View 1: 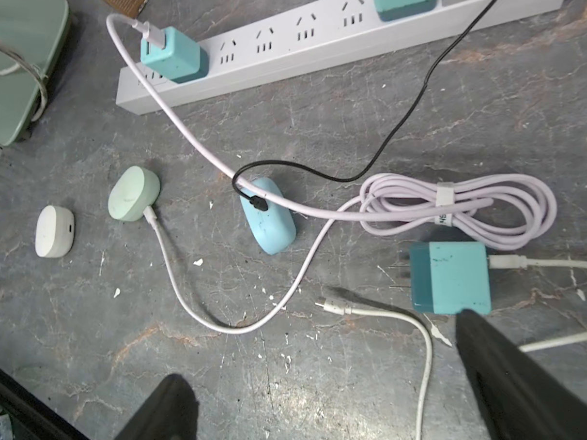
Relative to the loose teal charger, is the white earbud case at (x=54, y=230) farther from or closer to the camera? farther
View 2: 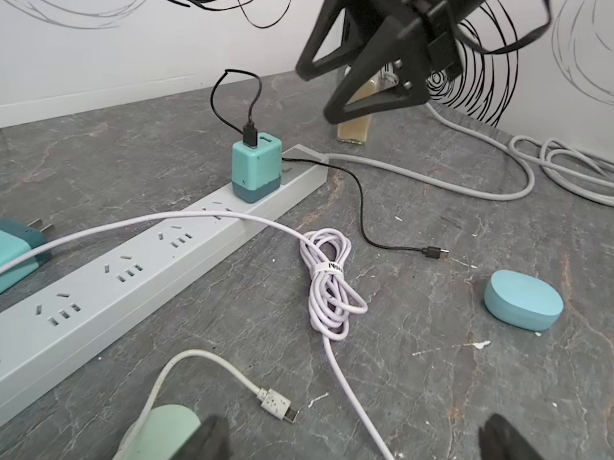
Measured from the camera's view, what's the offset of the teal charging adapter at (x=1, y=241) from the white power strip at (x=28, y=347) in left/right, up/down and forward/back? left by 2.8 inches, up by 2.0 inches, forward by 2.4 inches
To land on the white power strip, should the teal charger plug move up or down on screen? down
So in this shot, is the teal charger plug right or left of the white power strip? right
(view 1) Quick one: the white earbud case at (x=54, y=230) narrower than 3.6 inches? yes
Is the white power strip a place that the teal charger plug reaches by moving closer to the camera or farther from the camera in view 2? closer
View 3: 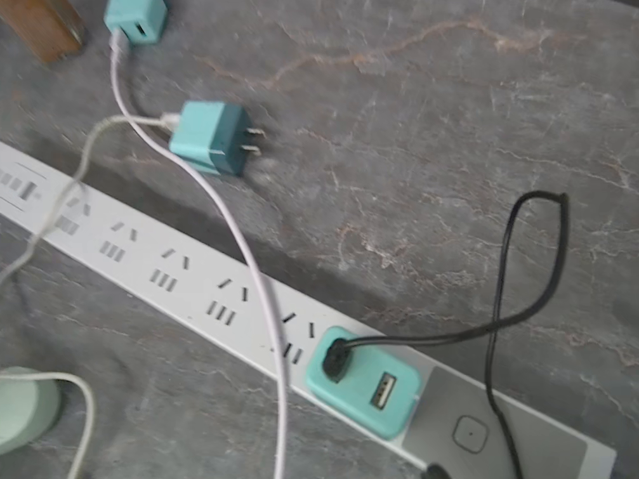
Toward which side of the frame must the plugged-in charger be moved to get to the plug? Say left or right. left
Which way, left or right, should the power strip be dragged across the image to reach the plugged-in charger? right
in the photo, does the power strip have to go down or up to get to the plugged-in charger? down
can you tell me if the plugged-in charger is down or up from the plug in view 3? down
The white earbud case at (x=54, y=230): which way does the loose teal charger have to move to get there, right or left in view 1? left
